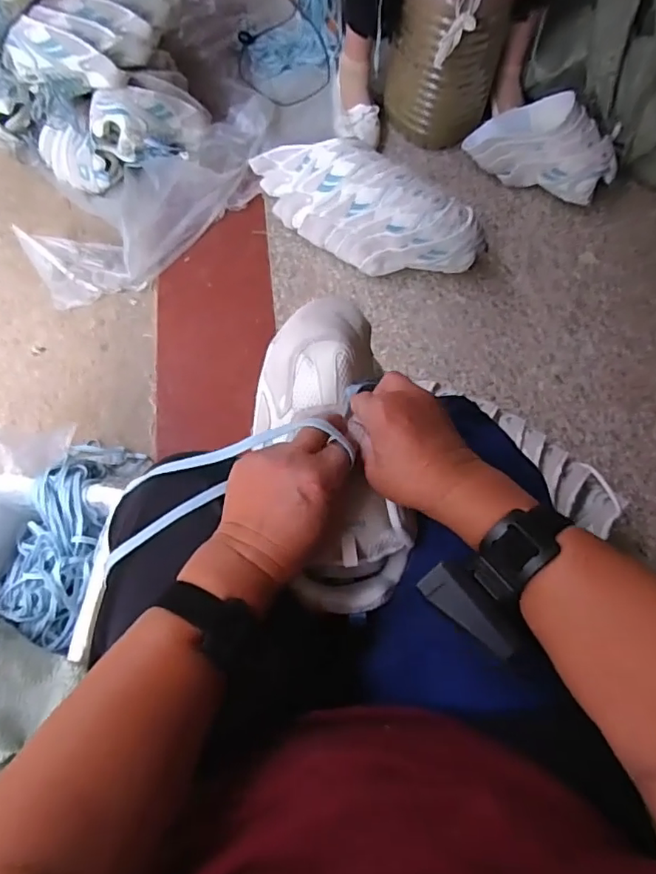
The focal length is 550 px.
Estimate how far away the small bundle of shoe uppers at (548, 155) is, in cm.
110.7
